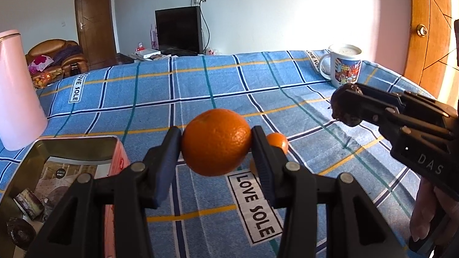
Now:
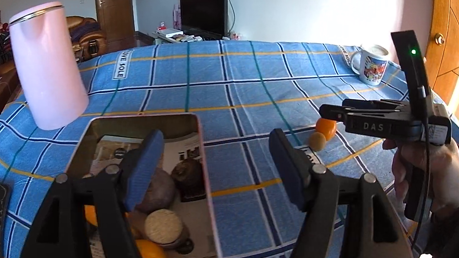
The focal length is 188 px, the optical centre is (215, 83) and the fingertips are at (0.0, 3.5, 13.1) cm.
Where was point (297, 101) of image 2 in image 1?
[247, 118]
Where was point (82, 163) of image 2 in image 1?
[28, 181]
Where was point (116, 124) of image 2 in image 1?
[57, 146]
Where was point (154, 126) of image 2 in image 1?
[87, 148]
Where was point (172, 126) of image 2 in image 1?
[104, 148]
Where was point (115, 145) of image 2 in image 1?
[57, 165]
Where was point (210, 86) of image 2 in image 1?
[155, 107]
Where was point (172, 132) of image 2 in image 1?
[104, 154]
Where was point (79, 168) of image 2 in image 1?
[25, 185]
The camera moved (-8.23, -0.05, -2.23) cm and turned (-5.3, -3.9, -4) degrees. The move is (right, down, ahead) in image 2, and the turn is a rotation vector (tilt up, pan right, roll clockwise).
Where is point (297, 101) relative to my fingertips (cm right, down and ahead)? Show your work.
Match in image 1: (247, 118)
Lens distortion: too large to triangulate
Depth by eye ~ 33.0 cm
Right of the camera ~ 15.4 cm
Down from the camera ~ 3.5 cm
Offset = (right, down, depth) - fingertips = (15.4, 3.5, 33.0) - (0.0, 3.5, 13.1) = (15.4, 0.0, 19.9) cm
Between the fingers? no
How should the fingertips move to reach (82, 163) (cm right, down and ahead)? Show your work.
Match in image 1: (28, 181)
Lens distortion: too large to triangulate
Depth by eye ~ 16.7 cm
Right of the camera ~ -15.8 cm
Down from the camera ~ 9.5 cm
Offset = (right, down, depth) - fingertips = (-15.8, 9.5, 16.7) - (0.0, 3.5, 13.1) = (-15.8, 6.0, 3.6) cm
Between the fingers? no
